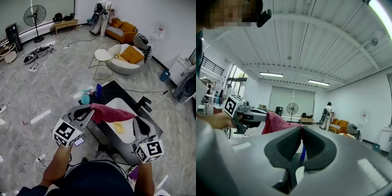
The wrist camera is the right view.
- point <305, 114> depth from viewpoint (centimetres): 448.5
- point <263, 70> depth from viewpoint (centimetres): 303.8
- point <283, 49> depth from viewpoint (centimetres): 155.9
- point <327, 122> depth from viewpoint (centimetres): 283.3
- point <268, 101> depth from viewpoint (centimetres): 440.3
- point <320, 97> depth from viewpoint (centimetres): 459.2
